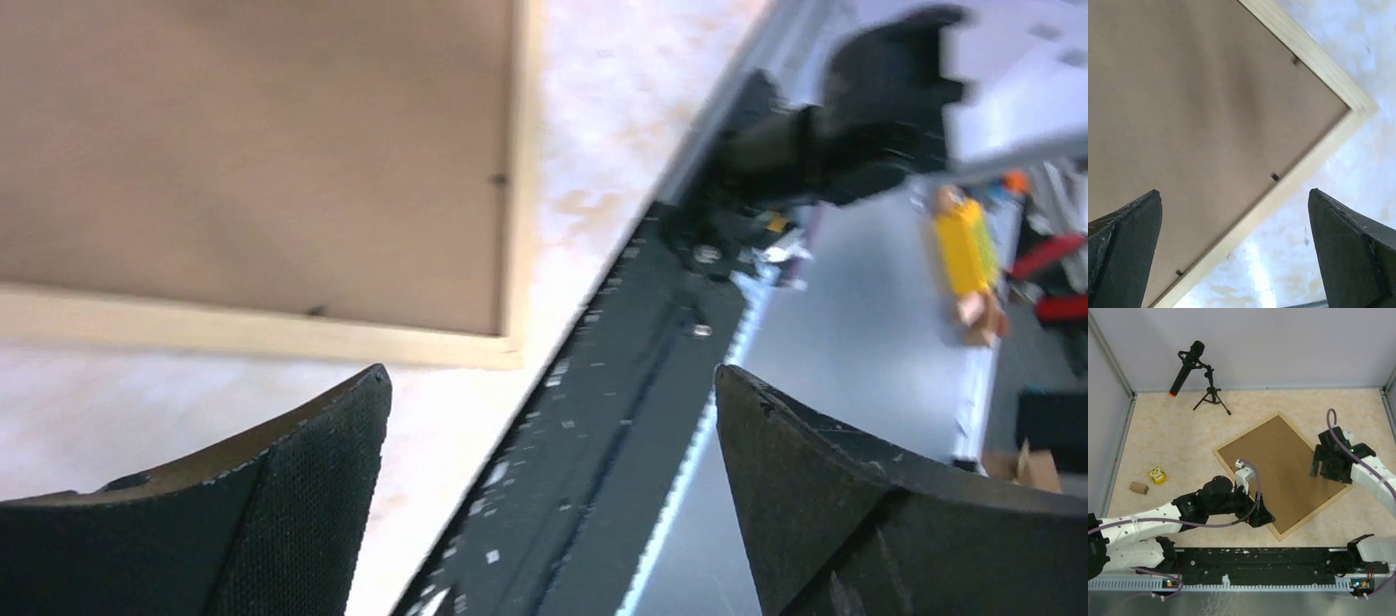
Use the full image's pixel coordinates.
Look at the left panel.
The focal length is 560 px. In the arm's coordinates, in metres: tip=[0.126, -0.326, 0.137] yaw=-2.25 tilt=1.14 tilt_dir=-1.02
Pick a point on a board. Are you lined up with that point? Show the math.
Board: pixel (257, 141)
Going straight down, the gripper lands at: (388, 386)
Gap right in the image ≈ -0.061 m
Gap up in the image ≈ 0.097 m
Image right, in the arm's axes = (cos(yaw), sin(yaw)) = (cos(-2.25), sin(-2.25)) = (-0.628, -0.778)
Image up, in the arm's axes = (-sin(yaw), cos(yaw)) = (0.778, -0.628)
Move = gap right × image right + gap up × image up = -0.061 × (-0.628, -0.778) + 0.097 × (0.778, -0.628) = (0.114, -0.013) m
Goal = tip + move = (0.126, -0.326) + (0.114, -0.013) = (0.240, -0.339) m
Distance to move = √(0.114² + (-0.013)²) = 0.115 m
Lined up (within 0.02 m)? 0.115 ≥ 0.02, so no
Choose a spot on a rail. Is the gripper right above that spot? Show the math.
Rail: pixel (257, 333)
Going straight down, the gripper lands at: (388, 386)
Gap right in the image ≈ -0.056 m
Gap up in the image ≈ 0.019 m
Image right, in the arm's axes = (cos(yaw), sin(yaw)) = (cos(-2.25), sin(-2.25)) = (-0.628, -0.778)
Image up, in the arm's axes = (-sin(yaw), cos(yaw)) = (0.778, -0.628)
Move = gap right × image right + gap up × image up = -0.056 × (-0.628, -0.778) + 0.019 × (0.778, -0.628) = (0.050, 0.032) m
Goal = tip + move = (0.126, -0.326) + (0.050, 0.032) = (0.176, -0.294) m
Distance to move = √(0.050² + 0.032²) = 0.059 m
Lined up (within 0.02 m)? 0.059 ≥ 0.02, so no
